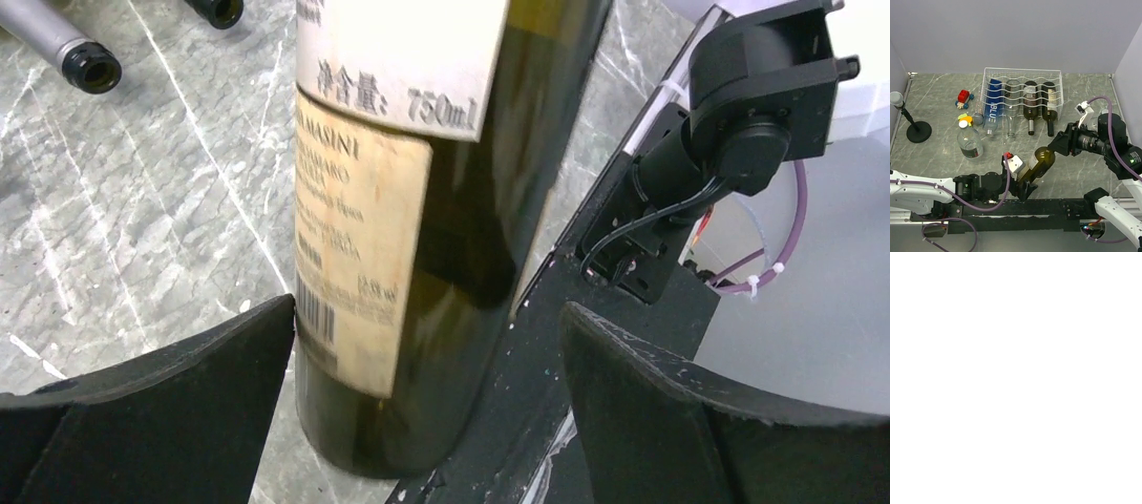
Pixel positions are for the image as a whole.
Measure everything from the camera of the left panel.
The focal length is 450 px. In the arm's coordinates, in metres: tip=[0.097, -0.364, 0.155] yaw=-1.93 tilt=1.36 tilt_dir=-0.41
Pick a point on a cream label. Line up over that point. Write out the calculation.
Cream label: at (358, 241)
Where the gripper would land: (425, 308)
Offset right in the picture ≈ -0.025 m
Offset up in the picture ≈ -0.002 m
Picture right, in the arm's axes = (cos(yaw), sin(yaw)) = (cos(-1.93), sin(-1.93)) = (-0.352, -0.936)
Picture up, in the arm's axes = (-sin(yaw), cos(yaw)) = (0.936, -0.352)
Move = offset right × picture right + offset up × picture up = -0.025 × (-0.352, -0.936) + (-0.002) × (0.936, -0.352) = (0.007, 0.024) m
Goal = tip + move = (0.097, -0.364) + (0.007, 0.024) = (0.104, -0.340) m
Distance to move = √(0.007² + 0.024²) = 0.025 m
Lined up before moving (within 0.02 m)? 0.025 ≥ 0.02, so no
